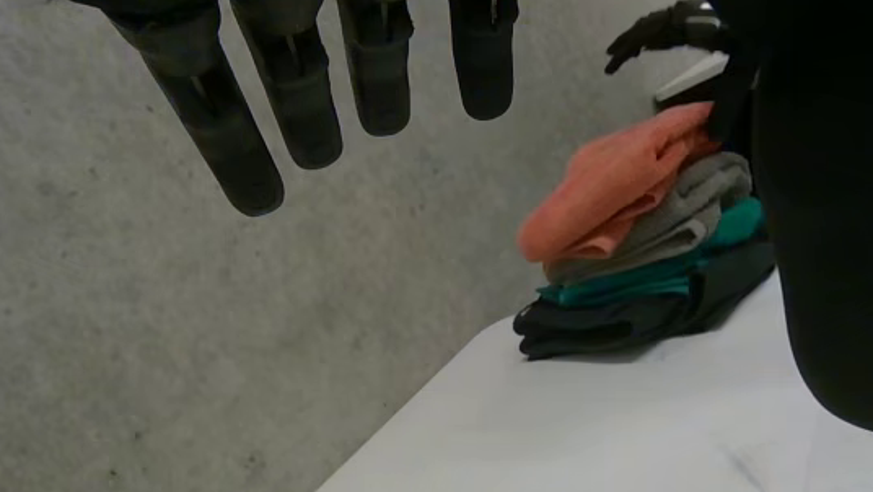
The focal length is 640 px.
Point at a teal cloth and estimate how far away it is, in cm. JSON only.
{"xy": [740, 224], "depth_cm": 62.4}
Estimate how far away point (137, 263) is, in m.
0.636
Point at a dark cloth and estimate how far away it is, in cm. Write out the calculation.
Pixel: (556, 329)
Edges: (522, 342), (768, 276)
Size in the image = sqrt((768 - 522)**2 + (342 - 276)**2) = 255 px
Real size ~ 26.9 cm
Depth = focal length * real size / size in the image = 640 * 26.9 / 255 = 67.5 cm
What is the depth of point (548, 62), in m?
1.305
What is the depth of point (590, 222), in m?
0.621
